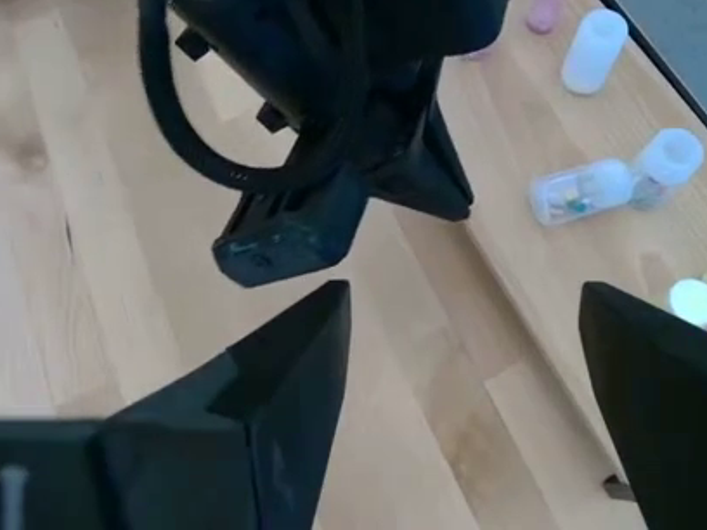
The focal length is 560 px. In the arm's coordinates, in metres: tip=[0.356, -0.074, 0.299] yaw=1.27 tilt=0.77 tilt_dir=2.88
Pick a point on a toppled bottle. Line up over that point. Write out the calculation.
Toppled bottle: pixel (593, 189)
Going straight down, the gripper lands at: (437, 417)
Error right in the picture ≈ 0.107 m
Error up in the picture ≈ 0.141 m
Picture right, in the arm's axes = (cos(yaw), sin(yaw)) = (cos(1.27), sin(1.27)) = (0.296, 0.955)
Picture up, in the arm's axes = (-sin(yaw), cos(yaw)) = (-0.955, 0.296)
Move = error right × picture right + error up × picture up = 0.107 × (0.296, 0.955) + 0.141 × (-0.955, 0.296) = (-0.103, 0.144) m
Goal = tip + move = (0.356, -0.074) + (-0.103, 0.144) = (0.253, 0.070) m
Distance to move = √((-0.103)² + 0.144²) = 0.177 m
Lined up already (within 0.02 m)? 0.177 ≥ 0.02, so no
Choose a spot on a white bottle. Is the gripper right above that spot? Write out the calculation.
White bottle: pixel (593, 49)
Going straight down, the gripper lands at: (437, 417)
Error right in the picture ≈ 0.112 m
Error up in the picture ≈ 0.235 m
Picture right, in the arm's axes = (cos(yaw), sin(yaw)) = (cos(1.27), sin(1.27)) = (0.296, 0.955)
Picture up, in the arm's axes = (-sin(yaw), cos(yaw)) = (-0.955, 0.296)
Move = error right × picture right + error up × picture up = 0.112 × (0.296, 0.955) + 0.235 × (-0.955, 0.296) = (-0.191, 0.177) m
Goal = tip + move = (0.356, -0.074) + (-0.191, 0.177) = (0.165, 0.103) m
Distance to move = √((-0.191)² + 0.177²) = 0.260 m
Lined up (within 0.02 m)? 0.260 ≥ 0.02, so no
